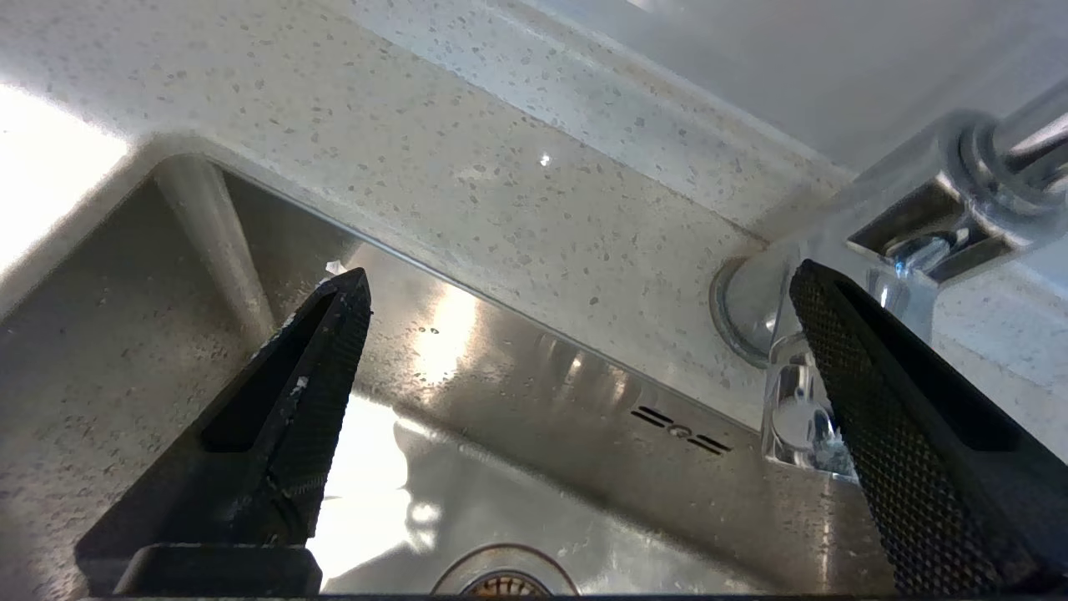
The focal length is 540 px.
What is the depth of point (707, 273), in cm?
24.7
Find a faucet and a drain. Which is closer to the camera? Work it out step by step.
Faucet: at (954, 205), depth ≈ 12.8 cm
Drain: at (506, 570), depth ≈ 37.6 cm
Comparison: 12.8 < 37.6
Closer: faucet
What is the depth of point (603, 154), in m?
0.257
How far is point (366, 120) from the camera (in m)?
0.232
